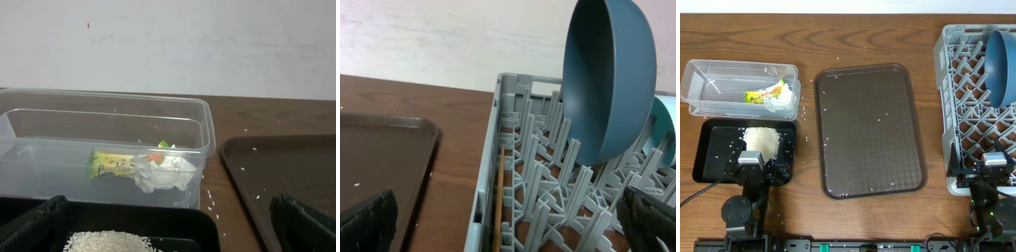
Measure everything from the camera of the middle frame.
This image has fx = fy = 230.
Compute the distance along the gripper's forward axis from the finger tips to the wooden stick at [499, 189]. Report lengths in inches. Something like 6.4 in.
